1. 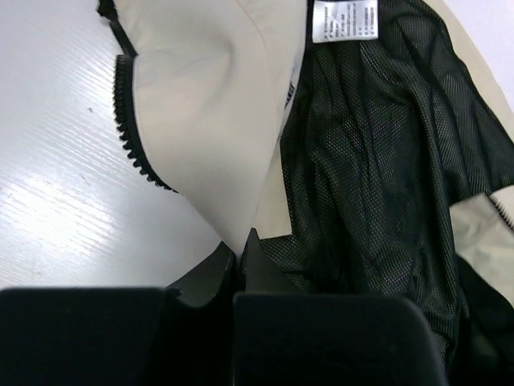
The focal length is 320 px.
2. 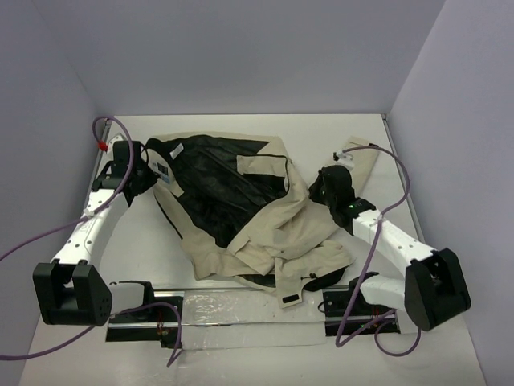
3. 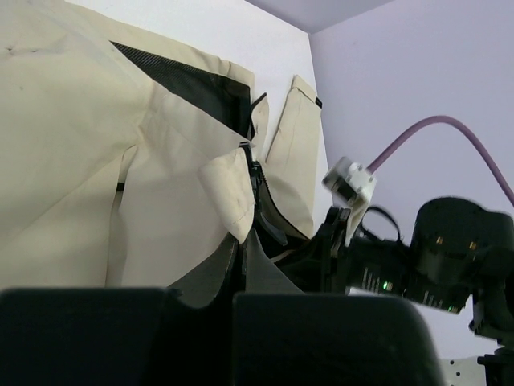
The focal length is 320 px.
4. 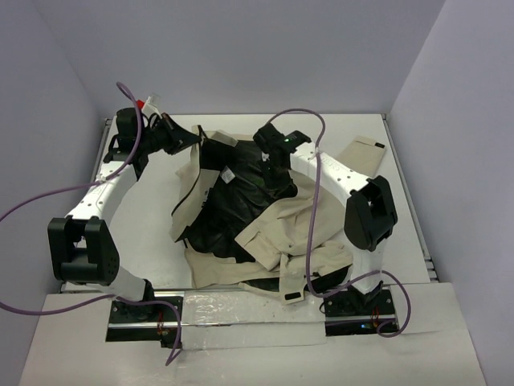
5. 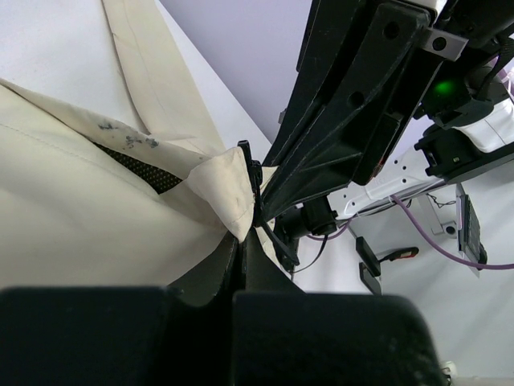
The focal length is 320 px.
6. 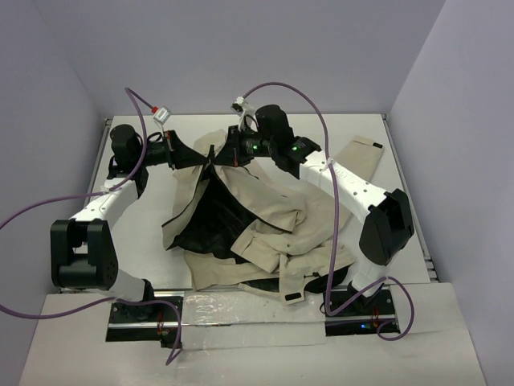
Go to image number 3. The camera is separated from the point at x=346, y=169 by 30 cm.
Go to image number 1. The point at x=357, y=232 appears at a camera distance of 26 cm.
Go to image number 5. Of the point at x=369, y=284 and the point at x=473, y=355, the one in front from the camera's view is the point at x=369, y=284.
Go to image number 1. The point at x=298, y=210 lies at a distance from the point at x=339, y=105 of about 10 cm.
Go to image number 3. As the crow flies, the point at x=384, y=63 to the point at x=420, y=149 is 22 cm.
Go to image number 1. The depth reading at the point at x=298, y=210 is 27 cm.
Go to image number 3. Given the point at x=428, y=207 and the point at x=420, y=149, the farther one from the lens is the point at x=420, y=149.
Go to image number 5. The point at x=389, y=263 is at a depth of 126 cm.
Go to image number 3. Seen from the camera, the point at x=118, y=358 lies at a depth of 3 cm.
